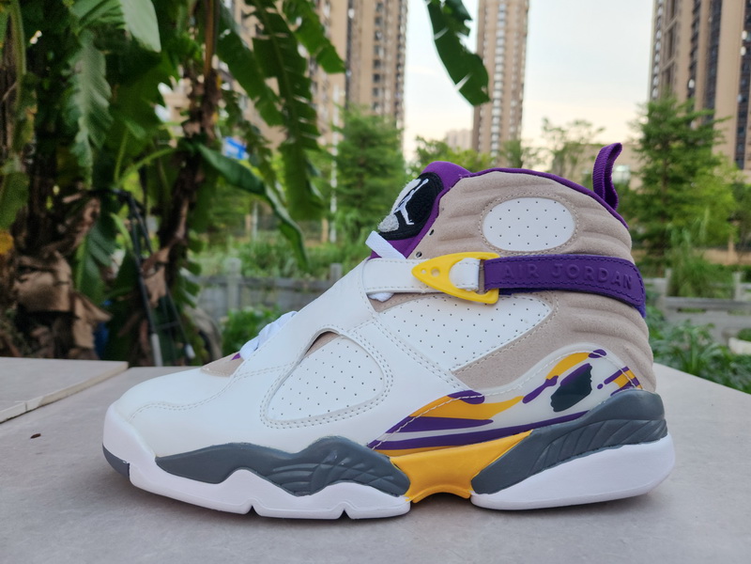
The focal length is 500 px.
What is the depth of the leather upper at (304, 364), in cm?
26.7
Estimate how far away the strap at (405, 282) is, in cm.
24.6
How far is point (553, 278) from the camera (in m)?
0.247
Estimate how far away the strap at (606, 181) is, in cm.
27.2
